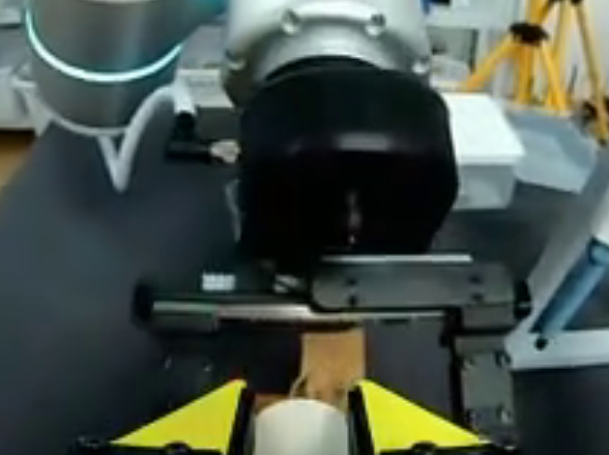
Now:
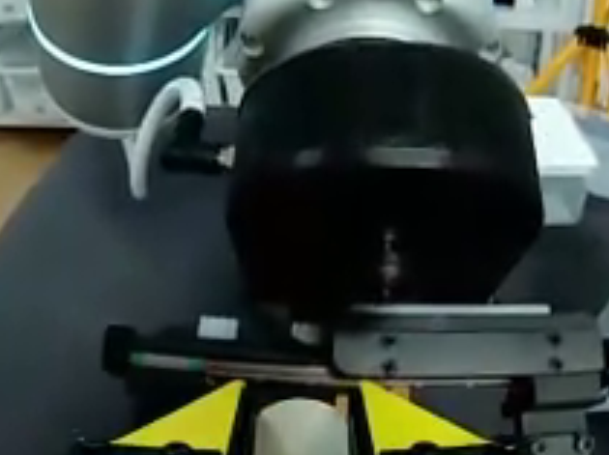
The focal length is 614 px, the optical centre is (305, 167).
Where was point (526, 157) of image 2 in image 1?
[445, 144]
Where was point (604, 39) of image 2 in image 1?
[538, 35]
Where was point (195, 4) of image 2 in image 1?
[174, 22]
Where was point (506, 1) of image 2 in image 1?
[442, 0]
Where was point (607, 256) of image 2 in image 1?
[532, 233]
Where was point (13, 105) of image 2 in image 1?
out of view
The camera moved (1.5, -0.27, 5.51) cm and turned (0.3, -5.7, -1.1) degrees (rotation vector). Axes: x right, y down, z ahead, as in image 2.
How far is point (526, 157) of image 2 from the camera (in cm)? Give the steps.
Match in image 1: (445, 144)
Lens distortion: too large to triangulate
Depth ≈ 11.4 cm
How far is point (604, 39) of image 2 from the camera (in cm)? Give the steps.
Match in image 1: (538, 35)
Lens distortion: too large to triangulate
Depth ≈ 153.1 cm
